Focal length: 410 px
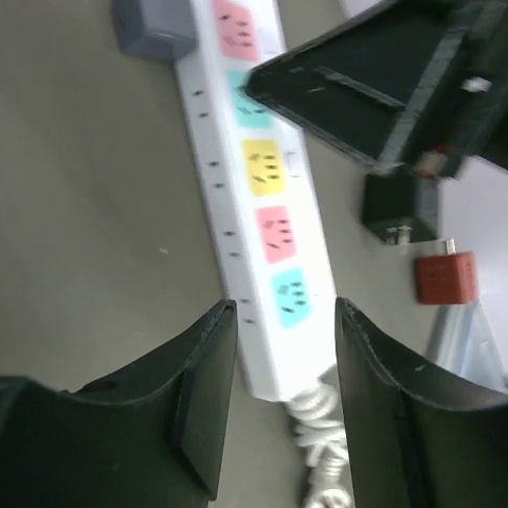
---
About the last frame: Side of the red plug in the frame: right.
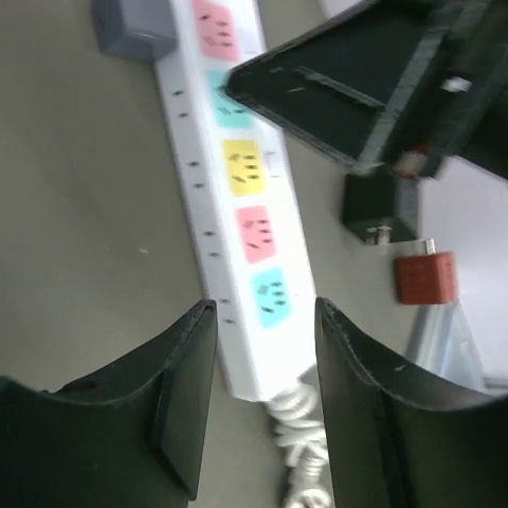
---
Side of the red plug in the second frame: right.
